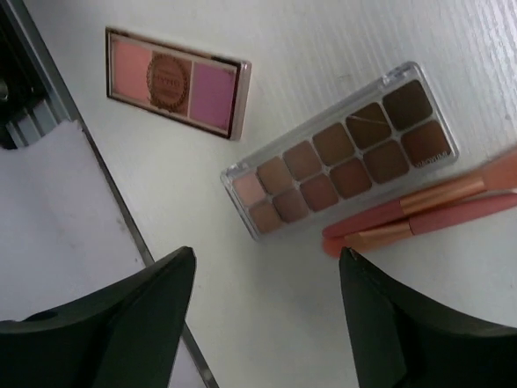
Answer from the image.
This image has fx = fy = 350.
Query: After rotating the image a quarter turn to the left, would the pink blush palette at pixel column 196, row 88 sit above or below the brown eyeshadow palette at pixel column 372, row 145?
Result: below
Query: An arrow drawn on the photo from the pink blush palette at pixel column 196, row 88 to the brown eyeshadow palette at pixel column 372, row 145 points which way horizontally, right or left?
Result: right
